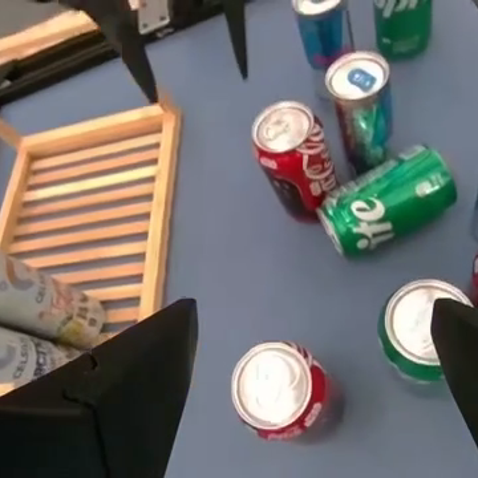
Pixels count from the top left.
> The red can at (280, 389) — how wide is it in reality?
2.5 inches
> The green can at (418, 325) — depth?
10.8 inches
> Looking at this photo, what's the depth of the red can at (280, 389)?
11.0 inches
